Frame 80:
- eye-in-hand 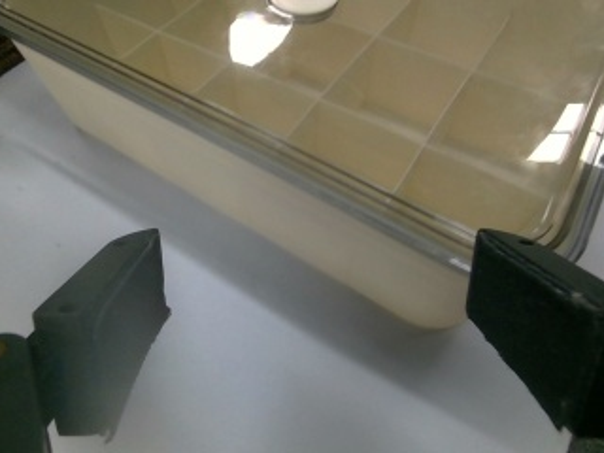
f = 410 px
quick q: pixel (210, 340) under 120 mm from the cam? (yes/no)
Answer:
no
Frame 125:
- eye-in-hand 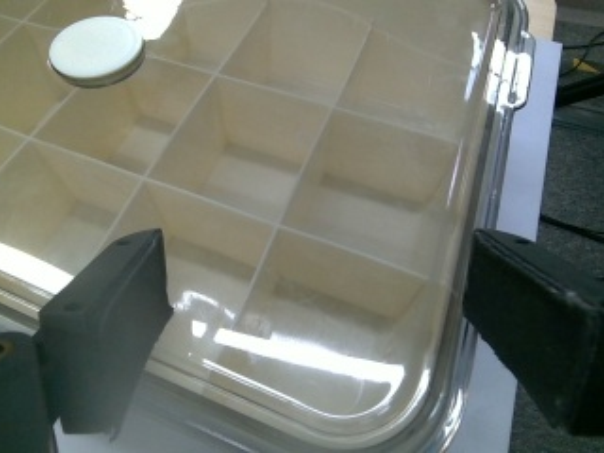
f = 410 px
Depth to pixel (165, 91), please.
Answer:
The camera is 209 mm from pixel (165, 91).
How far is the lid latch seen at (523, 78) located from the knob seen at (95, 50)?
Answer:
roughly 154 mm
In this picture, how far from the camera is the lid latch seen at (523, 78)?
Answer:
It's about 148 mm away.
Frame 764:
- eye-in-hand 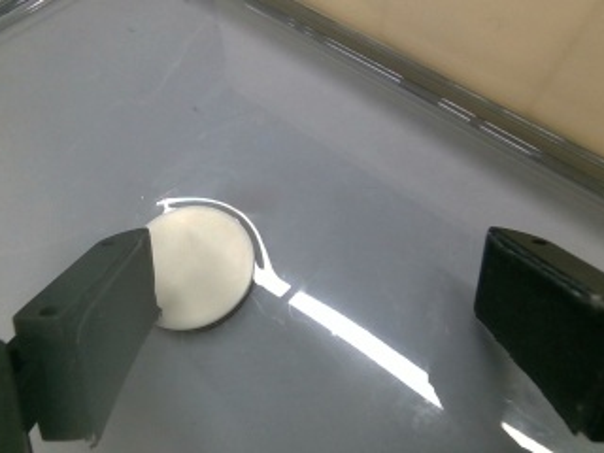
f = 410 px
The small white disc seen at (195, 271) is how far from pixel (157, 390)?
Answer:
About 30 mm, straight-line.
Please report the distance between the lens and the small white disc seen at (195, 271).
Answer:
107 mm, roughly.
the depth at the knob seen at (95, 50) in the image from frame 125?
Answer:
It's 145 mm away.
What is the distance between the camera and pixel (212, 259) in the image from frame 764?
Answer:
Close to 108 mm.
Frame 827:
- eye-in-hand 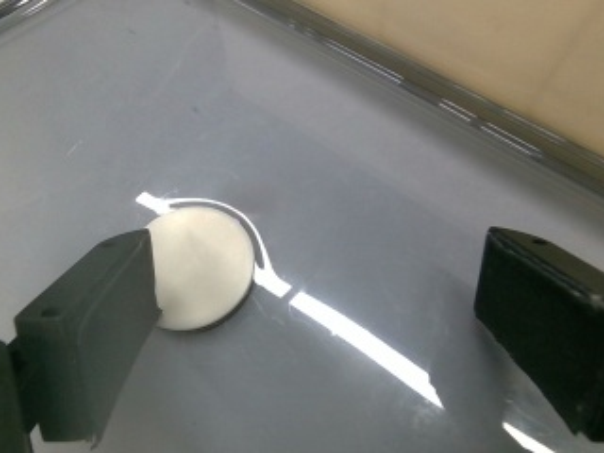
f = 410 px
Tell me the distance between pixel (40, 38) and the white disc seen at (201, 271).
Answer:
Straight line: 130 mm.
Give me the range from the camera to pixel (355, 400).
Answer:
It's roughly 96 mm from the lens.
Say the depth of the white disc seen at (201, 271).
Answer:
Roughly 107 mm.
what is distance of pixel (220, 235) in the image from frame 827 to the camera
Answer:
Depth: 112 mm.
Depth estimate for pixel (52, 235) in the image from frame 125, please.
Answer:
Estimated at 193 mm.
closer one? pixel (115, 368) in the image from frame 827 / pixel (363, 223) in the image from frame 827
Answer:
The nearer one is pixel (115, 368) in the image from frame 827.
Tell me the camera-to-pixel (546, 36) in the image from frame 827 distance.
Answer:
112 mm from the camera.
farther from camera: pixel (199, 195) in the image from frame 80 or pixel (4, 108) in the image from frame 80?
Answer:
Pixel (4, 108) in the image from frame 80 is the more distant one.
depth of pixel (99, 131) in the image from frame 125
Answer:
The camera is 202 mm from pixel (99, 131) in the image from frame 125.
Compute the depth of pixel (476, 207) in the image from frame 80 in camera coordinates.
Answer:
I'd say 198 mm.
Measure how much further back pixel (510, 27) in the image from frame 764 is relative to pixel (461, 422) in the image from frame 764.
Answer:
About 22 mm further away.
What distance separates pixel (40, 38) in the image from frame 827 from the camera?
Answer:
Looks like 160 mm.
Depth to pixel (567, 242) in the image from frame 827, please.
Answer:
Maybe 116 mm.
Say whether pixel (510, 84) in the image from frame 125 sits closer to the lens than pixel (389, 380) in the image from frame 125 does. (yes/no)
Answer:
yes
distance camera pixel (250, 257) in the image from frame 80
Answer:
Estimated at 214 mm.
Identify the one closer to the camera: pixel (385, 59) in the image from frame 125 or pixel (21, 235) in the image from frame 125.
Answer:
It's pixel (21, 235) in the image from frame 125.
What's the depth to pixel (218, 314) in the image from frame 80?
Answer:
198 mm or so.
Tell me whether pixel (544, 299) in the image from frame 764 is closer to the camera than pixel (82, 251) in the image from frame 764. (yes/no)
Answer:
yes
